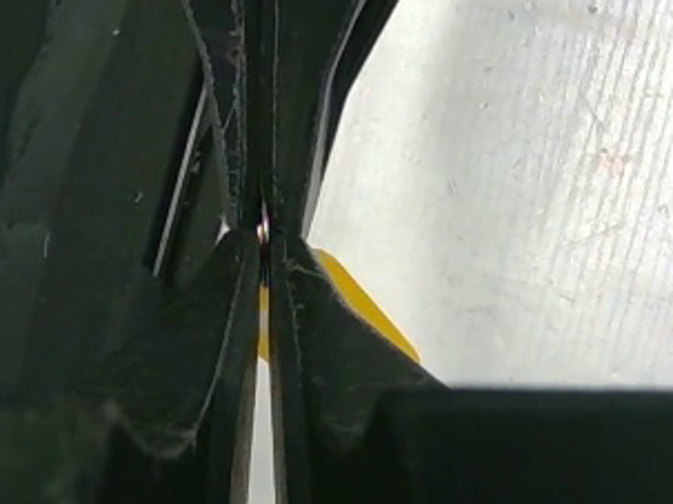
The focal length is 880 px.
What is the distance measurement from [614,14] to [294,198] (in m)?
0.199

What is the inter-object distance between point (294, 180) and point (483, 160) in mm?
176

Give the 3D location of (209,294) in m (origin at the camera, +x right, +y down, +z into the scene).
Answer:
(-0.016, 0.005, 0.113)

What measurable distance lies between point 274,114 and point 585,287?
0.650ft

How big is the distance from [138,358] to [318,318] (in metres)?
0.023

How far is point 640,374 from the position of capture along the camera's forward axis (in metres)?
0.300

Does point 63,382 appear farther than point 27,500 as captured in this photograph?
Yes

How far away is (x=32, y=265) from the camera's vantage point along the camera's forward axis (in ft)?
1.074

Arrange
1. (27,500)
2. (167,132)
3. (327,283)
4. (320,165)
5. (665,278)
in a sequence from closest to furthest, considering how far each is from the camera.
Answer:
(27,500)
(327,283)
(320,165)
(665,278)
(167,132)

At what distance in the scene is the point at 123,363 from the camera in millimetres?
91

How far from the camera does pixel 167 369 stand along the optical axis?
0.290 ft

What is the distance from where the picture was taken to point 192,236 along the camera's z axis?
323mm

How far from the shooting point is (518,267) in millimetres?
305

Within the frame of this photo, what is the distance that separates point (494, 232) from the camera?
306mm

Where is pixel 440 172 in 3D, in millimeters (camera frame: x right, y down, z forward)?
(36, -28, 308)

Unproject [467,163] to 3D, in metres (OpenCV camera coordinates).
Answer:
(0.045, -0.031, 0.306)

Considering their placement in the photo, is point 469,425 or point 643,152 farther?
point 643,152

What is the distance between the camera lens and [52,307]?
1.074 feet

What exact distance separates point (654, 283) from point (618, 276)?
11 millimetres

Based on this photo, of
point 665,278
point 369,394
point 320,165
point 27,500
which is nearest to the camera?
point 27,500

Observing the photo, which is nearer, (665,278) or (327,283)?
(327,283)

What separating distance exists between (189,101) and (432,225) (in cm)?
10.0

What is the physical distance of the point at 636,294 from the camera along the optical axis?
300 millimetres
